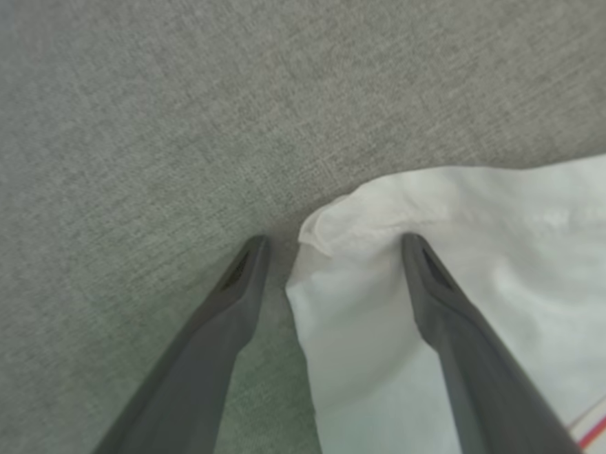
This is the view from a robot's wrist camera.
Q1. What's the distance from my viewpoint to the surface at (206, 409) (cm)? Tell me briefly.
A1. About 6.9 cm.

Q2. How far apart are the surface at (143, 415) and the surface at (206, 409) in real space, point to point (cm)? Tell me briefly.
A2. That's roughly 1.5 cm.

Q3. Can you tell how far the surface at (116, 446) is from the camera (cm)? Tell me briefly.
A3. Roughly 5.3 cm.

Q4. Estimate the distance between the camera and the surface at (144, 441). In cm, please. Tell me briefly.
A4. That's 5.5 cm.

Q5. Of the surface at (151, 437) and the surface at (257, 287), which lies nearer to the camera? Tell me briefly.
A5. Going with the surface at (151, 437).

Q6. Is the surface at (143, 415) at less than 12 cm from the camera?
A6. yep

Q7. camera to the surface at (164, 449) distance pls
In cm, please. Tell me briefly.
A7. The depth is 5.8 cm.

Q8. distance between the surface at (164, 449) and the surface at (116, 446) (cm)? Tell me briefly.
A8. Straight line: 0.8 cm.

